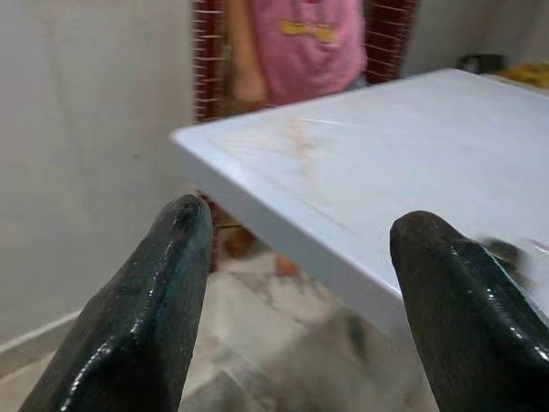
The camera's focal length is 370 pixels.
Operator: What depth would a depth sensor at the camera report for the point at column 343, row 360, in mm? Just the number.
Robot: 994
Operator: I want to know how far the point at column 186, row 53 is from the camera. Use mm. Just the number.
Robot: 859
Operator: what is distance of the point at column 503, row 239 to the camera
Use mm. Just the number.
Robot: 326
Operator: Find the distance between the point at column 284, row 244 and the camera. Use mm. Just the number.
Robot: 320
